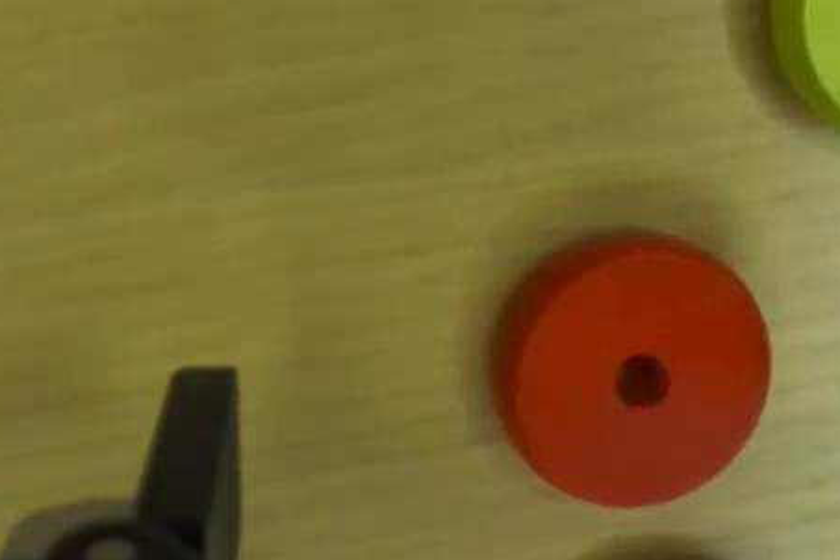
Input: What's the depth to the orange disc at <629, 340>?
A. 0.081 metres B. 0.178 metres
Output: B. 0.178 metres
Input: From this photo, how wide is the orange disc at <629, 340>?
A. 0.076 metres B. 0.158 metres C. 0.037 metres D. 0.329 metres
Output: C. 0.037 metres
